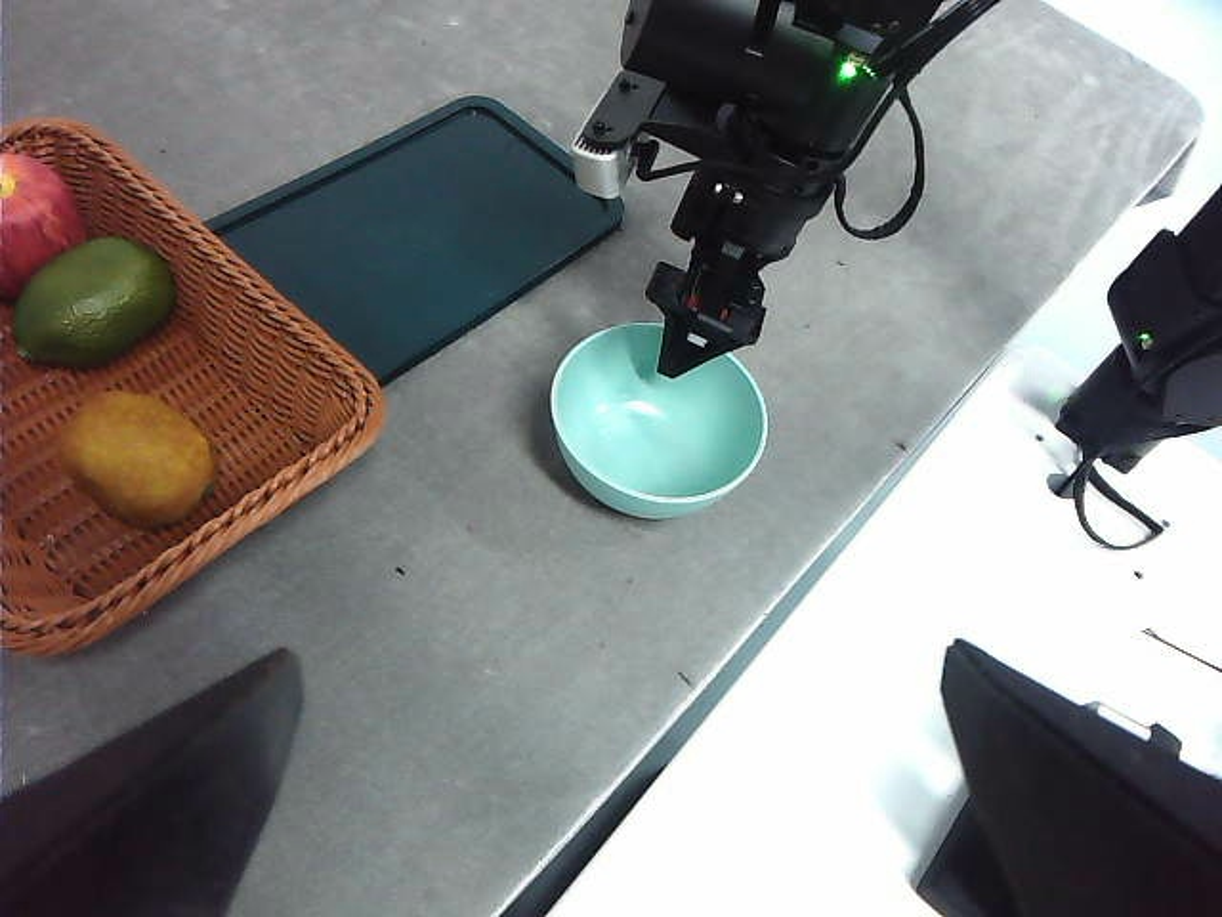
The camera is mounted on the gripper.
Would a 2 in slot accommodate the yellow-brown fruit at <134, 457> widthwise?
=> No.
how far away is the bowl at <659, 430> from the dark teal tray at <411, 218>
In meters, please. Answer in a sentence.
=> The distance from the dark teal tray at <411, 218> to the bowl at <659, 430> is 0.227 m.
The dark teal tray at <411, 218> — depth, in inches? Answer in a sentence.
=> Relative to the camera, the dark teal tray at <411, 218> sits at a depth of 22.9 in.
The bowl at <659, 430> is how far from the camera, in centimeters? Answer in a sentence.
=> From where the picture was taken, the bowl at <659, 430> is about 51.8 cm away.
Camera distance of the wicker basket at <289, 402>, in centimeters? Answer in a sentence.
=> The wicker basket at <289, 402> lies at roughly 46.2 cm from the camera.
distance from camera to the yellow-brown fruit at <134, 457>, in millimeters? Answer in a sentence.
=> The yellow-brown fruit at <134, 457> has a depth from the camera of 401 mm.
